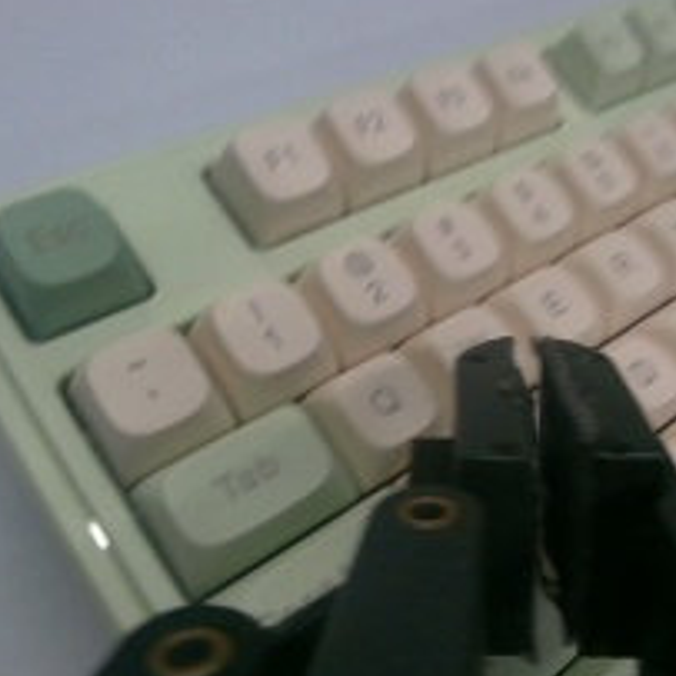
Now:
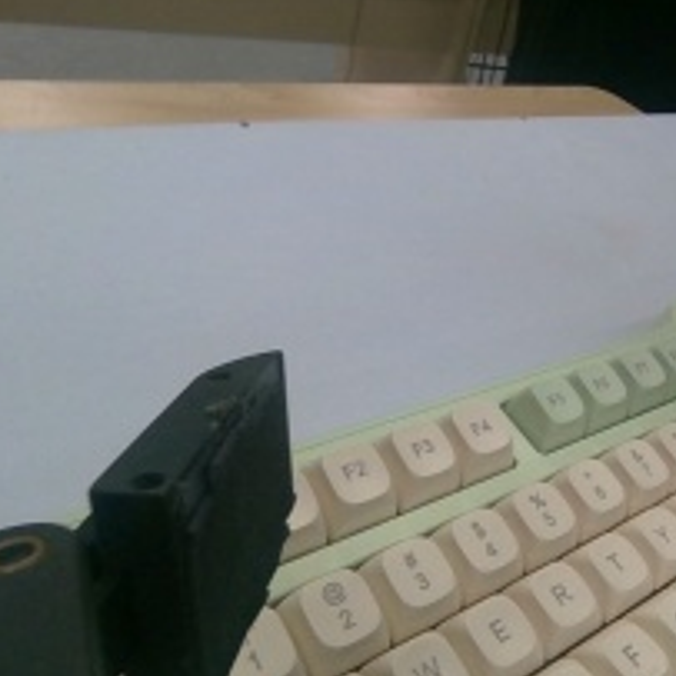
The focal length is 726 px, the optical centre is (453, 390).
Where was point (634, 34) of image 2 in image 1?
out of view
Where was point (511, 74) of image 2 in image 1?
out of view
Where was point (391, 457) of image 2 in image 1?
[413, 108]
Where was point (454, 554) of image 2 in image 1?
[497, 221]
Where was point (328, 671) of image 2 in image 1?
[358, 350]
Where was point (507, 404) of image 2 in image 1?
[550, 53]
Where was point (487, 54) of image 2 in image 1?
out of view
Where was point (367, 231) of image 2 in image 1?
out of view
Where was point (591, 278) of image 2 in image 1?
out of view
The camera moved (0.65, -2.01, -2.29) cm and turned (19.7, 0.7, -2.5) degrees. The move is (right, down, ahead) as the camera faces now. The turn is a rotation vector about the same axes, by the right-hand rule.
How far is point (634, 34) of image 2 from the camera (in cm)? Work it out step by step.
Match in image 1: out of view, so can't triangulate
Depth by eye: about 131.4 cm
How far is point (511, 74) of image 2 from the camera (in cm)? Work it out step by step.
Match in image 1: out of view, so can't triangulate
Depth by eye: about 165.5 cm
